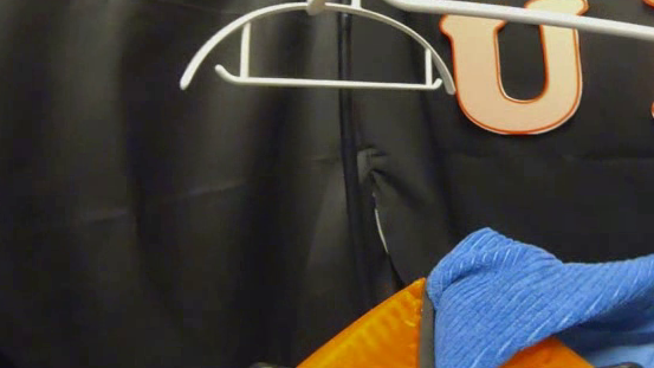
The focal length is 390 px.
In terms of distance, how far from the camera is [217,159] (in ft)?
2.33

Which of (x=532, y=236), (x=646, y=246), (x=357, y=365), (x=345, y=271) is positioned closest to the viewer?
(x=357, y=365)

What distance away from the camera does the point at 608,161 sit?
58.0 cm

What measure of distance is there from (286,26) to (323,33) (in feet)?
0.47

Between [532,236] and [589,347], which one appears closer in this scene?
[589,347]

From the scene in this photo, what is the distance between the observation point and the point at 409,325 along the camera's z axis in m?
0.12

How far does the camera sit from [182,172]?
653 millimetres

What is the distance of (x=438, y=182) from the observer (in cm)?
90.6

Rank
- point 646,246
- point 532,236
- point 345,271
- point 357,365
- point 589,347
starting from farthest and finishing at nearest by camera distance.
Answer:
1. point 345,271
2. point 532,236
3. point 646,246
4. point 589,347
5. point 357,365

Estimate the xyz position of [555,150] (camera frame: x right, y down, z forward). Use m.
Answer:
(0.453, -0.060, 0.657)

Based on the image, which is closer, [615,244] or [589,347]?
[589,347]

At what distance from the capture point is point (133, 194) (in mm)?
573

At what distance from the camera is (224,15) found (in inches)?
27.70

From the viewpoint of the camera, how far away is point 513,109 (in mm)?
702

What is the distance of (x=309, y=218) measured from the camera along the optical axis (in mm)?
899

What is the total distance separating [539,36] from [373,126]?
490 millimetres

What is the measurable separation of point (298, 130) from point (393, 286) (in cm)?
53.1

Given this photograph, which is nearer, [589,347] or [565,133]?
[589,347]

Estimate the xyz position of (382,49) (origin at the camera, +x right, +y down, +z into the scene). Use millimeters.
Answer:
(134, -392, 909)

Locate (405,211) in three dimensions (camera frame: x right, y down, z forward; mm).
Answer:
(198, 82, 971)

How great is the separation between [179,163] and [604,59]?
82.6 centimetres

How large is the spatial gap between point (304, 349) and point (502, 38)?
0.93 m

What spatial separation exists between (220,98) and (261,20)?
0.24 meters
